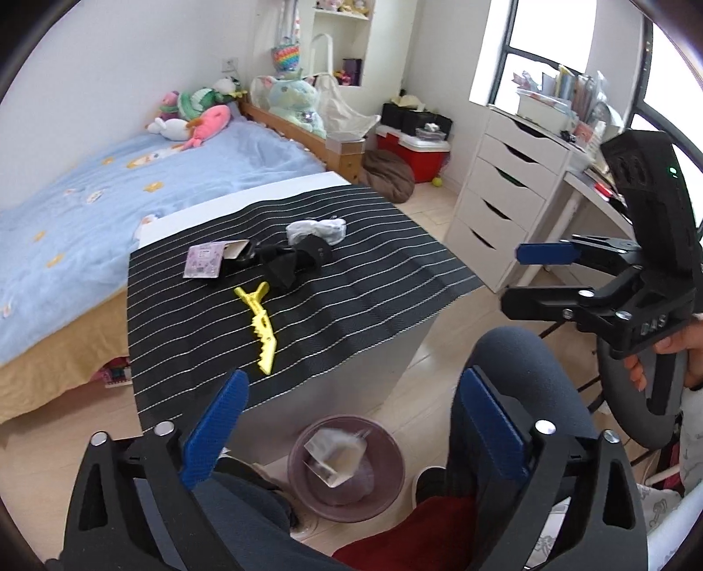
### Does the pink packet @ (203, 260) fall at a range of less than 40 centimeters from the camera?
Yes

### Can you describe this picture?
A bedroom with a bed and soft toys, a low table under a striped black cloth with a few small items on it, and black and blue grippers in the foreground.

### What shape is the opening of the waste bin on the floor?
Round

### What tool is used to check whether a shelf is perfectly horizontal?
A spirit level

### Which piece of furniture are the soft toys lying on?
The bed

